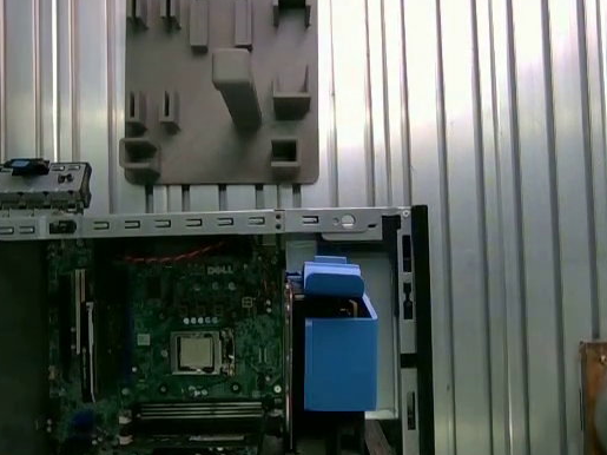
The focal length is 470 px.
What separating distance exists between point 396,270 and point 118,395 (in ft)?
1.054

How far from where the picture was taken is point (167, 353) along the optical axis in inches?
18.46

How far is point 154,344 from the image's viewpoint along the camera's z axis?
18.53 inches

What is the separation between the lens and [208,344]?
467 millimetres

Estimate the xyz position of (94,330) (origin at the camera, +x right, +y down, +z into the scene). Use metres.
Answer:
(-0.184, 0.091, 0.404)

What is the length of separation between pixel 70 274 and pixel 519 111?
0.510 meters

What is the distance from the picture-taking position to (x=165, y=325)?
471 millimetres

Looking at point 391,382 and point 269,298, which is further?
point 269,298

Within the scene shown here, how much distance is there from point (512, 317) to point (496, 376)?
0.214ft

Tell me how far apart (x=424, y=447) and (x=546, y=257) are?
0.922 feet

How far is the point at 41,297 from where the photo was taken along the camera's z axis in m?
0.461

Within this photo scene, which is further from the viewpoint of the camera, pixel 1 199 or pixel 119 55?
pixel 119 55

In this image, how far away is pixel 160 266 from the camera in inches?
18.80

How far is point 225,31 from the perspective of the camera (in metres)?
0.501

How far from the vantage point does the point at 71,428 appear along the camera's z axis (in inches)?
18.09

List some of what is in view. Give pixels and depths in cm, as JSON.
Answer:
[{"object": "disk", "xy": [341, 354], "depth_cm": 12.3}]

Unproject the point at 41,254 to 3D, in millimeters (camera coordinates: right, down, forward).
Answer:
(-266, 27, 466)

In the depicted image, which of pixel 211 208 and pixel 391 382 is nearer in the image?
pixel 391 382
